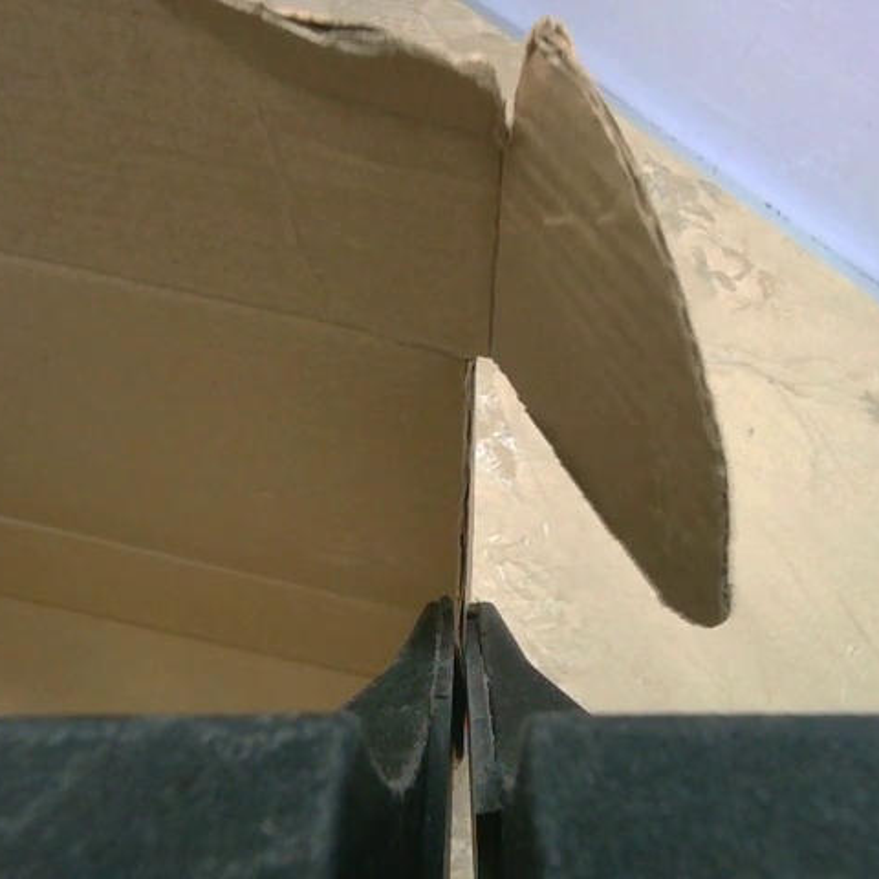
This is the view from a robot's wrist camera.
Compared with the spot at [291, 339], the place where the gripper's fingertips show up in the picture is lower.
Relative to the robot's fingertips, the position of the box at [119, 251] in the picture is higher.
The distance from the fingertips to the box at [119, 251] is 3.2 in.
